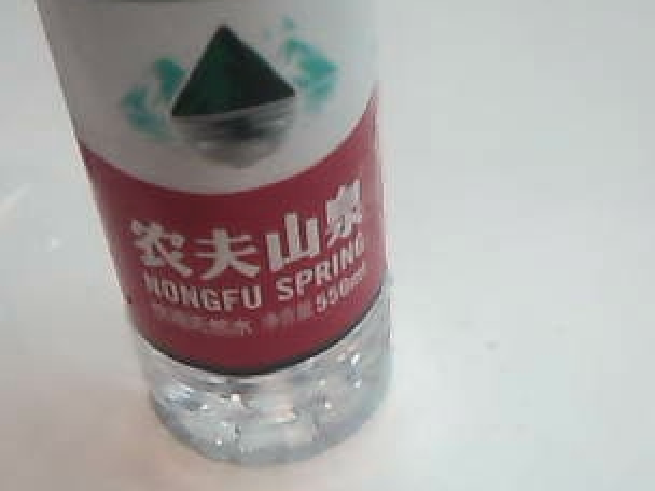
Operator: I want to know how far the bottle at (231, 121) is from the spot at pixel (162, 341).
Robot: 3 inches
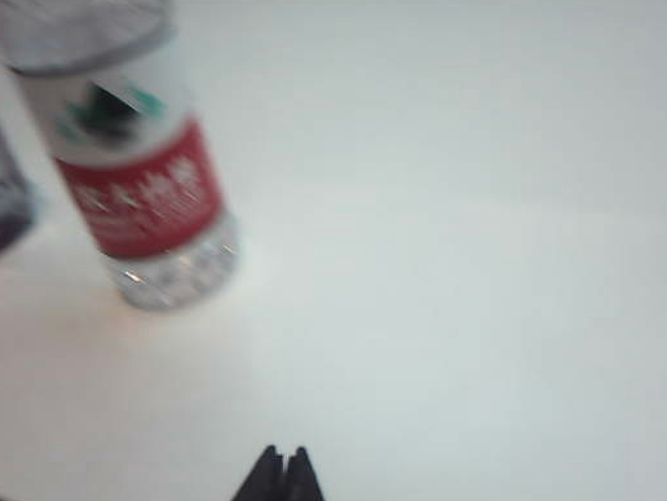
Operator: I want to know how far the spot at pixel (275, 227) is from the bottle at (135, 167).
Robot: 5 inches
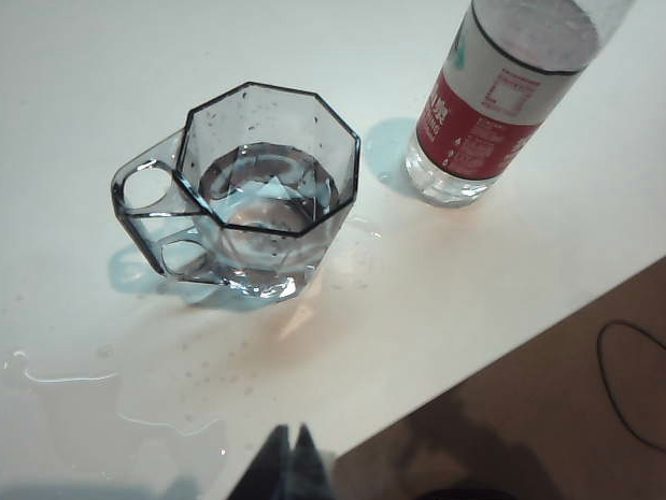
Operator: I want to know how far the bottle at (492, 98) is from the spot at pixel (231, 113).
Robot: 5 inches
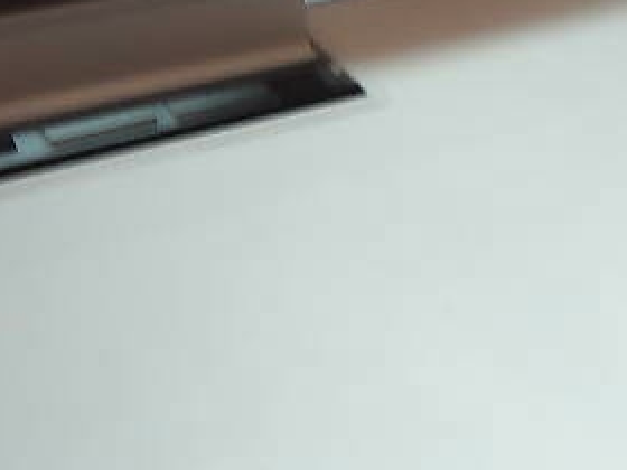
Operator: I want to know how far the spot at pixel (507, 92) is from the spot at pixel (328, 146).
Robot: 6 inches
